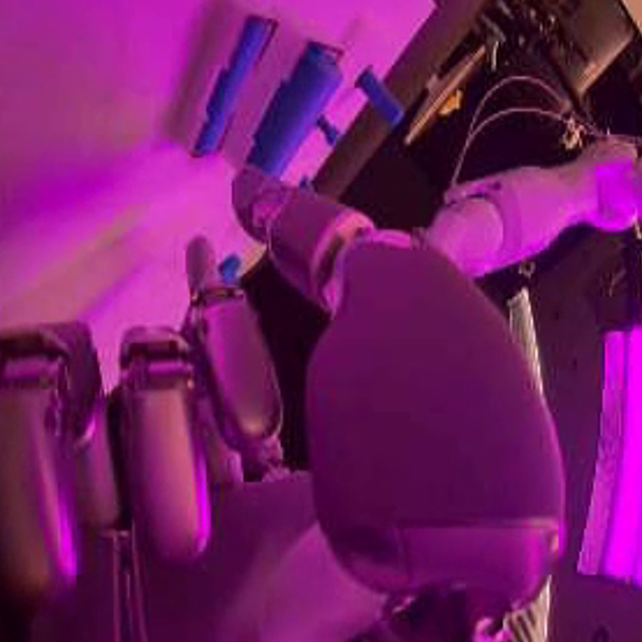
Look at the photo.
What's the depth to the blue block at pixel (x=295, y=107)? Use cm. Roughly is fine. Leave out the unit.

13

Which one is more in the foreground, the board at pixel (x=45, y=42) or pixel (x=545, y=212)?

board at pixel (x=45, y=42)

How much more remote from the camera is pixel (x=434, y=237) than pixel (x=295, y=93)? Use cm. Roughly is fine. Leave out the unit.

26

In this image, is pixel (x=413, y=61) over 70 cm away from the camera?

No.

